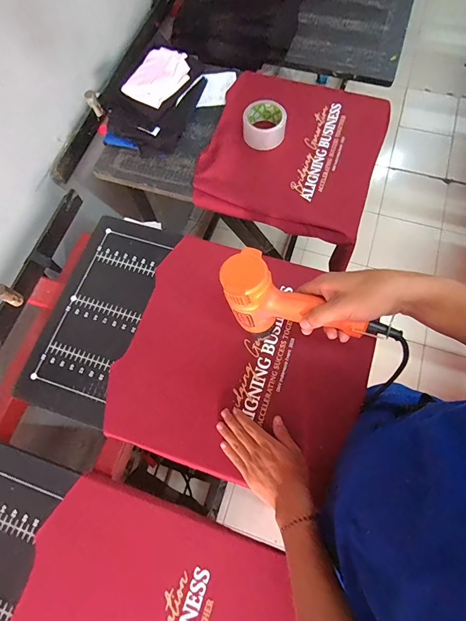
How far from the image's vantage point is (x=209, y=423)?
578 millimetres

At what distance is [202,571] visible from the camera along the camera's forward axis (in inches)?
19.65

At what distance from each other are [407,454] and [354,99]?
798 mm

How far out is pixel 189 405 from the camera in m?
0.591

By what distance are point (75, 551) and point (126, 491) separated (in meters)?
0.112

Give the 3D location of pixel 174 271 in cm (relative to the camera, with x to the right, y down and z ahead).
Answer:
(-11.6, -7.6, 65.4)

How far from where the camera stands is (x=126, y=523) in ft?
1.709

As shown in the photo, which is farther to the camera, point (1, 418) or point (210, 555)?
point (1, 418)

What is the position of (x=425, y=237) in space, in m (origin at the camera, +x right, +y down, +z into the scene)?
(1.045, -0.398, 1.800)

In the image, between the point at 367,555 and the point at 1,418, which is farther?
the point at 1,418

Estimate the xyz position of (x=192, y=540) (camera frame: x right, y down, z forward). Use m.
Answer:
(-0.062, 0.352, 0.509)

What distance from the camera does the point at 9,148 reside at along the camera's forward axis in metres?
0.705

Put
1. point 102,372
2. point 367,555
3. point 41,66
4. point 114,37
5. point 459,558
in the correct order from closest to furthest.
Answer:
point 459,558 < point 367,555 < point 102,372 < point 41,66 < point 114,37

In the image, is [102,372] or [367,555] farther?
[102,372]

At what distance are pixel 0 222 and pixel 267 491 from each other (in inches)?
29.75

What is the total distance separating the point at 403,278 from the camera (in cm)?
34.9

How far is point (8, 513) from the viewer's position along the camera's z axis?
538 mm

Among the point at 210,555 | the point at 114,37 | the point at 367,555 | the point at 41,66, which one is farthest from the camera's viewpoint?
the point at 114,37

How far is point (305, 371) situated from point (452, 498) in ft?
0.952

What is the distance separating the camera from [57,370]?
0.614 m

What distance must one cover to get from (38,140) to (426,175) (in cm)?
190.3

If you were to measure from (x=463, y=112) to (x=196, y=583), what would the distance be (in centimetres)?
265.4

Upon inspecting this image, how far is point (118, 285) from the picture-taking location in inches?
26.06
